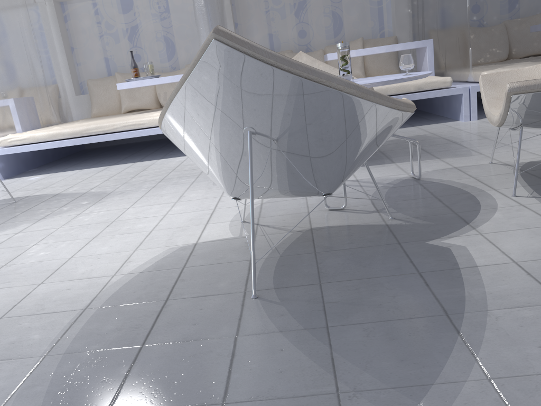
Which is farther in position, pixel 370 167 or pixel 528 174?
pixel 370 167

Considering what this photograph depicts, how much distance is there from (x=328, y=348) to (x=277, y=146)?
2.03ft

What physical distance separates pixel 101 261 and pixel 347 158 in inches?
41.9

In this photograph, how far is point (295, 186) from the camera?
5.02ft

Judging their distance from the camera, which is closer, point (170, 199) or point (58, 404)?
point (58, 404)

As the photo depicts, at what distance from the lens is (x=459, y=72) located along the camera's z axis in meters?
4.26

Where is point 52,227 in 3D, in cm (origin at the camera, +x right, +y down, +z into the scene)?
(-116, 13, 248)

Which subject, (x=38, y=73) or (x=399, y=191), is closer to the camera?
(x=399, y=191)

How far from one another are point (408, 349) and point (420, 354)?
0.10 feet

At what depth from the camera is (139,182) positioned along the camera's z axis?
11.2 feet

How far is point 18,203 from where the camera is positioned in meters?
3.25

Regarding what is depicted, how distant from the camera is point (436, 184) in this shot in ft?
7.52

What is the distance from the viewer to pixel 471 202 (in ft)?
6.38

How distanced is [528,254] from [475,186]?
0.81 meters

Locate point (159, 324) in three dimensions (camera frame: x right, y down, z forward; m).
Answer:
(-0.31, 0.33, 1.29)

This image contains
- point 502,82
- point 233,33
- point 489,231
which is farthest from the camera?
point 502,82

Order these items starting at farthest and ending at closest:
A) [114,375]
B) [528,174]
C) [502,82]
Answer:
[502,82] > [528,174] > [114,375]

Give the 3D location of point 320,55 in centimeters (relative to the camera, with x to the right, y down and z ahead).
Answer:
(62, -183, 581)

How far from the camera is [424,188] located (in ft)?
7.34

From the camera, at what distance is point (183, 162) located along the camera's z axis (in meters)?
4.06

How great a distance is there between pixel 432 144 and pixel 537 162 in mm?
908

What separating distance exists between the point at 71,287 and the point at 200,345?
2.33ft

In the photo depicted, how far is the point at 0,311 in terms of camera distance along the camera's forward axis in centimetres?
152
